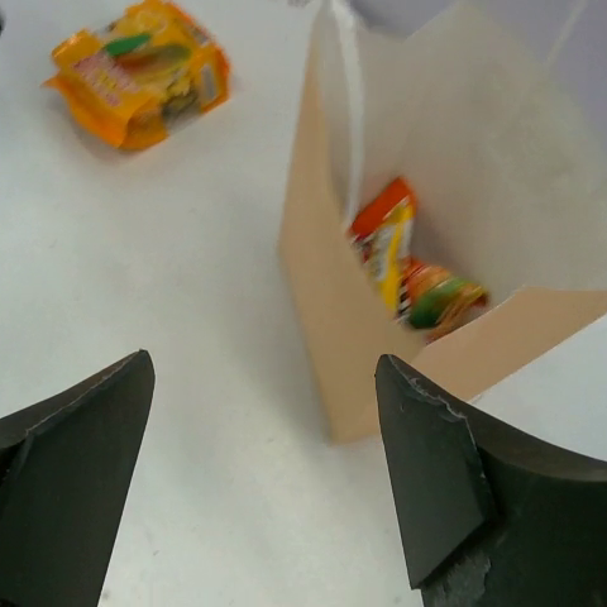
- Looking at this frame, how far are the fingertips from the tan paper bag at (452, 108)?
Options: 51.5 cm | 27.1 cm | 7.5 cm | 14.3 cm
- 27.1 cm
